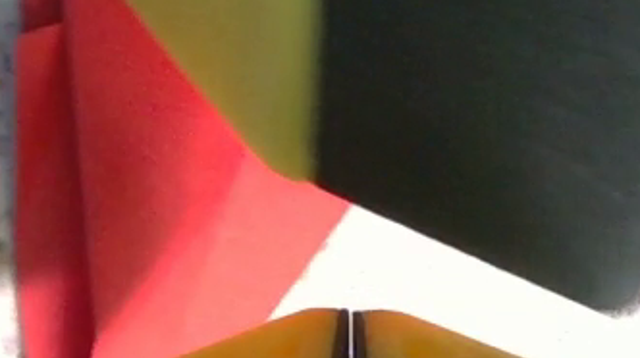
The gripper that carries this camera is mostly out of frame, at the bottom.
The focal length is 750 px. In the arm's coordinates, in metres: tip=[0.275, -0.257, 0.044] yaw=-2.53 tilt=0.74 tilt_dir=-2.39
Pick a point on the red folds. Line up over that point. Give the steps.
Red folds: at (149, 185)
Where the gripper would land: (210, 230)
Gap right in the picture ≈ -0.009 m
Gap up in the picture ≈ 0.013 m
Picture right, in the arm's axes = (cos(yaw), sin(yaw)) = (cos(-2.53), sin(-2.53)) = (-0.819, -0.574)
Picture up, in the arm's axes = (-sin(yaw), cos(yaw)) = (0.574, -0.819)
Move = gap right × picture right + gap up × picture up = -0.009 × (-0.819, -0.574) + 0.013 × (0.574, -0.819) = (0.015, -0.005) m
Target = tip + move = (0.275, -0.257) + (0.015, -0.005) = (0.290, -0.262) m
Distance to move = √(0.015² + (-0.005)²) = 0.016 m
Lined up already (within 0.02 m)? 0.016 < 0.02, so yes
